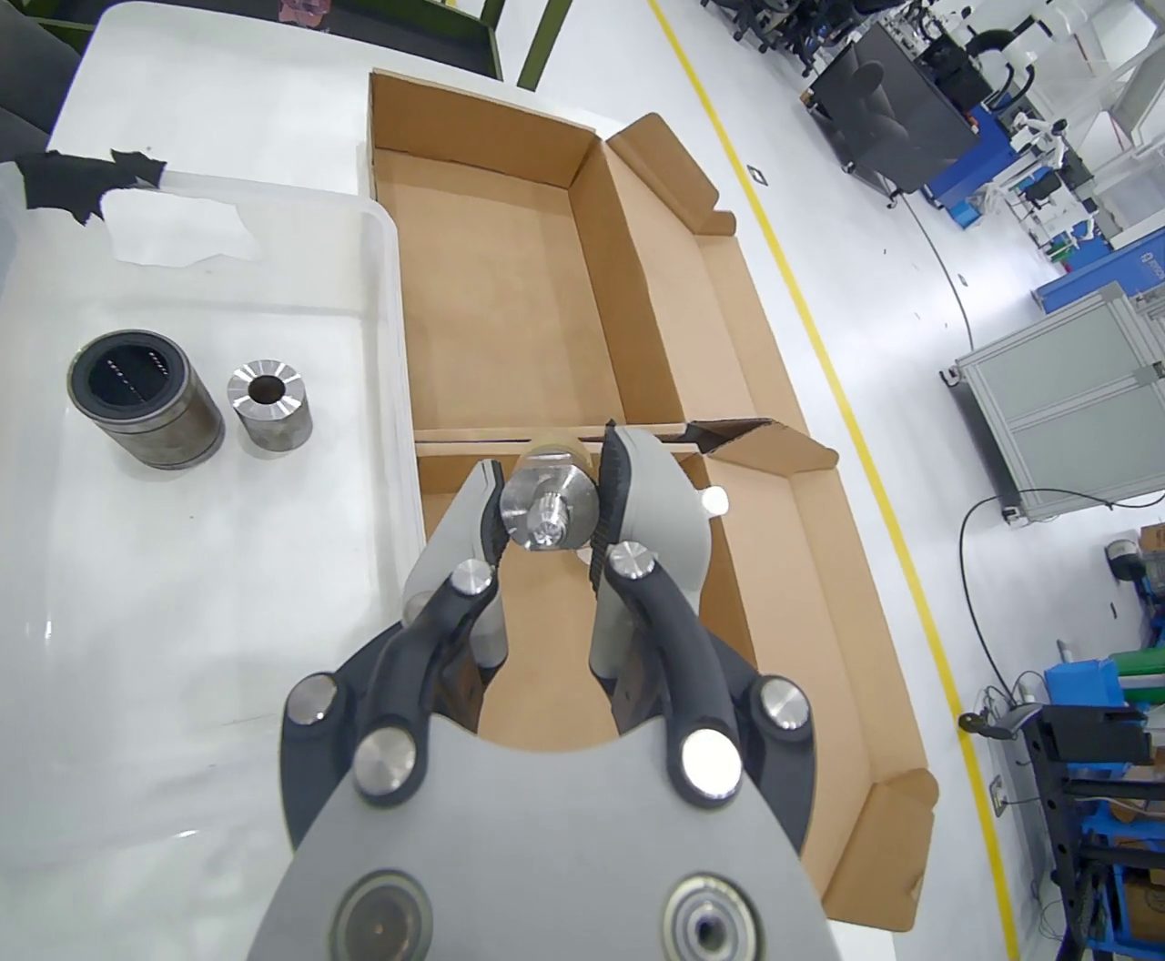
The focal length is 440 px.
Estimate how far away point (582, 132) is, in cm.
41.3
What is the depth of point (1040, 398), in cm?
210.1
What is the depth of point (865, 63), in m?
2.67
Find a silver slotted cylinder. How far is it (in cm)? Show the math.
Position in the image: (265, 391)
Edges: (258, 360), (281, 451)
Apparent size = sqrt((281 - 258)^2 + (451 - 360)^2) = 94 px
Physical size: about 5.7 cm
Depth = focal length * physical size / apparent size = 440 * 5.7 / 94 = 26.7 cm
